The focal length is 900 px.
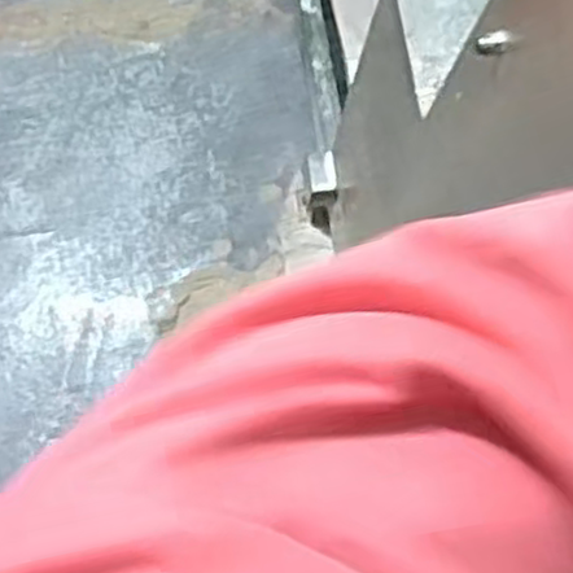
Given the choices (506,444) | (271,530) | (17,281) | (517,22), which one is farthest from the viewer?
(17,281)

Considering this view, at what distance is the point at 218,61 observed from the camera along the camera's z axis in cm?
141.5

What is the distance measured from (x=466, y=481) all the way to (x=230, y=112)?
127.9cm

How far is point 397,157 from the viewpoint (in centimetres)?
92.2

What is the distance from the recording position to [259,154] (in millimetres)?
1379

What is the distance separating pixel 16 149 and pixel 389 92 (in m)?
0.69

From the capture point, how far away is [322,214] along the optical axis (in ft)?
4.29

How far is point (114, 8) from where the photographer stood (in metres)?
1.42

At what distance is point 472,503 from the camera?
152 millimetres

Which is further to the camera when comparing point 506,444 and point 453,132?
point 453,132

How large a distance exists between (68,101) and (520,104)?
92.2 centimetres

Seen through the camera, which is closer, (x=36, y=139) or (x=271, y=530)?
(x=271, y=530)

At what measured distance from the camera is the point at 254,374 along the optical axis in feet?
0.53

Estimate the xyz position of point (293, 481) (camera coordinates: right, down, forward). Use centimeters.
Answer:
(0.1, 3.1, 14.5)

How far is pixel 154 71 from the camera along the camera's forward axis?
55.50 inches

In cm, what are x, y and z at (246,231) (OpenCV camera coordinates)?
(-6.1, -8.3, 134.6)

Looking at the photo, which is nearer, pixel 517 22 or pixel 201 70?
pixel 517 22

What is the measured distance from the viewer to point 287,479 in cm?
14.5

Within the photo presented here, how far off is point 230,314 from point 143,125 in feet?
4.07

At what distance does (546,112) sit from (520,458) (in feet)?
1.59

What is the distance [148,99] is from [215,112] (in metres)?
0.11

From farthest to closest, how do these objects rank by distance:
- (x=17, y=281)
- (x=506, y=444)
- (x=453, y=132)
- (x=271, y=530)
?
(x=17, y=281) → (x=453, y=132) → (x=506, y=444) → (x=271, y=530)

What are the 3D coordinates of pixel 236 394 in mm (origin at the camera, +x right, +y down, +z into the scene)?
(-9, 19, 158)
